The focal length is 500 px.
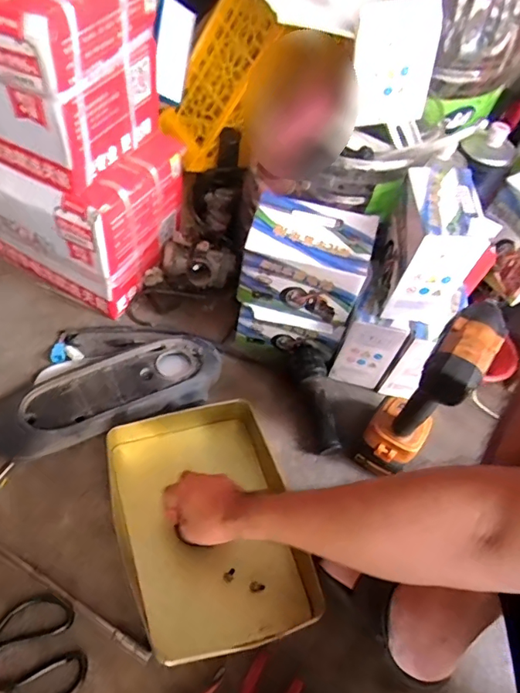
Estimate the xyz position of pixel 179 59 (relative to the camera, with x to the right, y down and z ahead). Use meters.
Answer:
(-0.130, -0.429, 0.832)

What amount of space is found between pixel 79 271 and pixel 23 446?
11.35 inches

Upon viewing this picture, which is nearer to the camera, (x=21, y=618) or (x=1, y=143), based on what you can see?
(x=21, y=618)

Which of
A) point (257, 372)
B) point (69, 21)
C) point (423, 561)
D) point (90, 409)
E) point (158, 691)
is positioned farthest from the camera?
point (257, 372)

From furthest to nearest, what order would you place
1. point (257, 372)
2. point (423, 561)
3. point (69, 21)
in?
point (257, 372), point (69, 21), point (423, 561)

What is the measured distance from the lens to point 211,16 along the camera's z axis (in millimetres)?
804

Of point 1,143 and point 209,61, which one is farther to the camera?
point 209,61

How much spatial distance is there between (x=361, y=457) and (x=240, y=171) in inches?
19.82

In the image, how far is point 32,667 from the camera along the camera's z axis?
1.625 ft

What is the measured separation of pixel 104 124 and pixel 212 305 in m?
0.308

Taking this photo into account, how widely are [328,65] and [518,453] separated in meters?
0.543

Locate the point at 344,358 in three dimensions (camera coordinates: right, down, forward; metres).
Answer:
(0.124, 0.024, 0.782)

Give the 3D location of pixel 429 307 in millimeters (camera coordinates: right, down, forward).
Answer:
(221, -45, 712)

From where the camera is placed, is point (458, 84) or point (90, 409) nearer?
point (90, 409)

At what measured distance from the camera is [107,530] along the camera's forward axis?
23.66 inches

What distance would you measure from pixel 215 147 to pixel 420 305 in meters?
0.431

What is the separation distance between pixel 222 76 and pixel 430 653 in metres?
0.834

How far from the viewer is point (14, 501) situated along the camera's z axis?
0.603 metres

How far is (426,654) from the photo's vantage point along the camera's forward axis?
523 millimetres

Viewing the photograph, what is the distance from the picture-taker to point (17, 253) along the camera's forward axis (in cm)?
84.8

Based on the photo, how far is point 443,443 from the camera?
2.597 feet

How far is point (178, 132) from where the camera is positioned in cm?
87.1

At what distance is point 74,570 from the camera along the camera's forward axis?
1.860 ft
